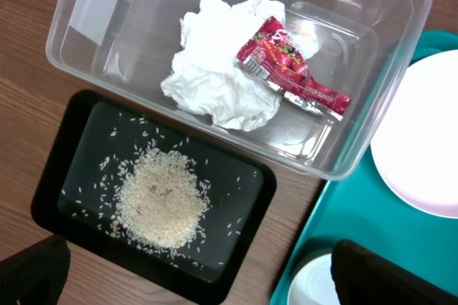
wrist-cam end effector alignment to the red wrapper at 270,56 - right 78 mm, up 34 mm
lateral move to align with the teal tray at 360,214 - right 195 mm
fingertip plane to the red wrapper at 270,56 - 259 mm
